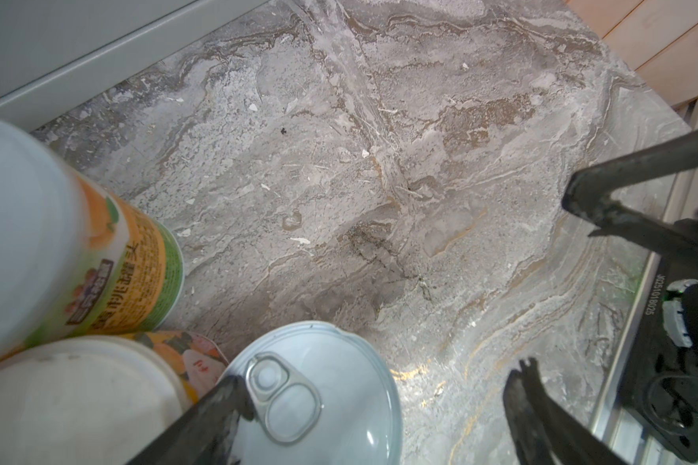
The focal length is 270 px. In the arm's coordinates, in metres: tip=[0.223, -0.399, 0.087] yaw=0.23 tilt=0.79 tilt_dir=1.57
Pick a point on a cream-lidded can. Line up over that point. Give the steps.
Cream-lidded can: at (93, 270)
Spot straight below the gripper: (360, 381)
Error right in the picture ≈ -0.093 m
Error up in the picture ≈ 0.038 m
Picture right, in the arm's axes = (cos(yaw), sin(yaw)) = (cos(0.23), sin(0.23)) = (0.974, 0.228)
Picture up, in the arm's axes = (-sin(yaw), cos(yaw)) = (-0.228, 0.974)
Move = error right × picture right + error up × picture up = -0.093 × (0.974, 0.228) + 0.038 × (-0.228, 0.974) = (-0.099, 0.016) m
New position = tip + move = (0.223, -0.399) + (-0.099, 0.016) = (0.124, -0.383) m
Distance to move = √((-0.099)² + 0.016²) = 0.100 m
Lined up before the move (within 0.02 m)? 0.100 ≥ 0.02, so no
